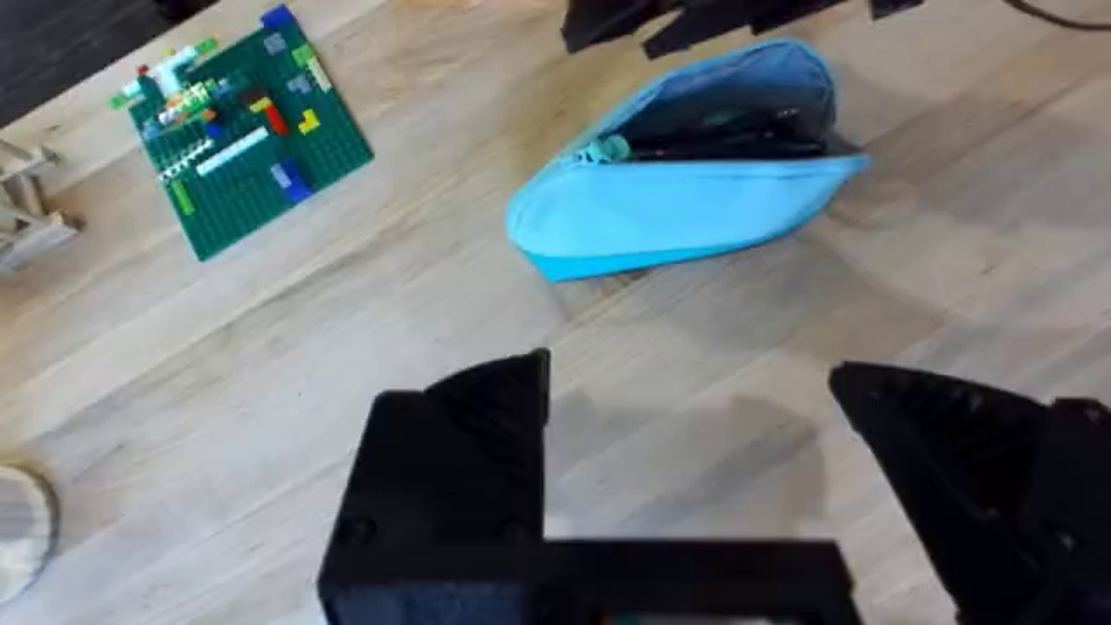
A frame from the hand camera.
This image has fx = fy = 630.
1. Teleop here, how wide is the bag at <695, 165> so I can set the jaws? Tell me briefly.
The real-world width of the bag at <695, 165> is close to 12.0 cm.
2. Could you tell me how long the bag at <695, 165> is in the real world? Tell me briefly.
In the real world, the longest dimension of the bag at <695, 165> is about 22.8 cm.
3. What's the distance from my viewpoint to the bag at <695, 165>? Tell me briefly.
In this image, the depth of the bag at <695, 165> is roughly 36.9 cm.
